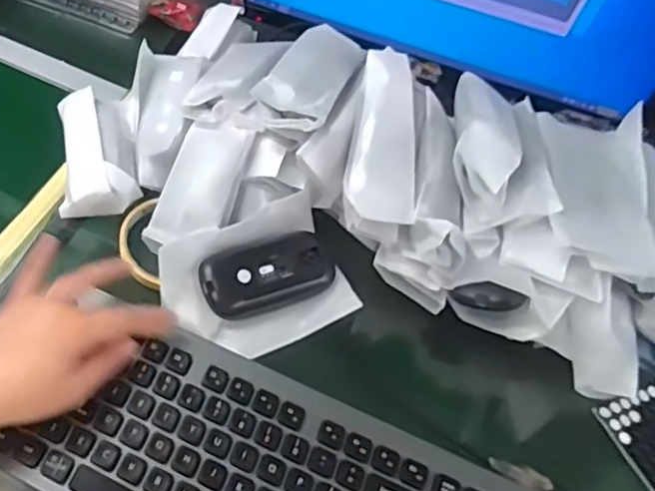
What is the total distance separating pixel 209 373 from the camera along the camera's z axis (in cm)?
44.1

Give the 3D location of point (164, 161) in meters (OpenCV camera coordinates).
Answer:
(-0.144, -0.074, 0.524)

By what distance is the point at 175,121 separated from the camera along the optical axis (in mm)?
535

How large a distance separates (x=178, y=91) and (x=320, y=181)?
0.157 metres

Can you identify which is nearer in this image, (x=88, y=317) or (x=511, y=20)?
(x=88, y=317)

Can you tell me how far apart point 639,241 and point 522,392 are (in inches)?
6.13

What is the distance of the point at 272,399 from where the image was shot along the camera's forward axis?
0.442 metres

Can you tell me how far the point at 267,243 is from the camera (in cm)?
51.1

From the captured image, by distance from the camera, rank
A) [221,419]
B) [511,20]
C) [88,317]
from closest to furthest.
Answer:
[88,317] < [221,419] < [511,20]

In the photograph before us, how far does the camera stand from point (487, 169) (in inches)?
18.63

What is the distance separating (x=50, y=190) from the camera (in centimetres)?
50.7

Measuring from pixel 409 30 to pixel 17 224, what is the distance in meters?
0.518

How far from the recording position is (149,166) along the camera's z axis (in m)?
0.522

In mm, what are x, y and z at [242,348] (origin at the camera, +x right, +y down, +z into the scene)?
(-68, 77, 477)

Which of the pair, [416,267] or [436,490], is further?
[416,267]

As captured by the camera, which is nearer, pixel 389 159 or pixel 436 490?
pixel 436 490

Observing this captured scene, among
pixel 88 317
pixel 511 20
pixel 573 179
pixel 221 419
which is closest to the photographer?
pixel 88 317

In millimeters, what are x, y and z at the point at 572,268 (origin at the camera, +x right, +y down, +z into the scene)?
(169, 13, 491)

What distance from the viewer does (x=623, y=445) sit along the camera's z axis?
20.23 inches

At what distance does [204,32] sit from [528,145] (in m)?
0.329

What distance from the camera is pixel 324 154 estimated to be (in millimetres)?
507

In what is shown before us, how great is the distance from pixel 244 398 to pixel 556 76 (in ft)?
1.780

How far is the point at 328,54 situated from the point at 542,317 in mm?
263
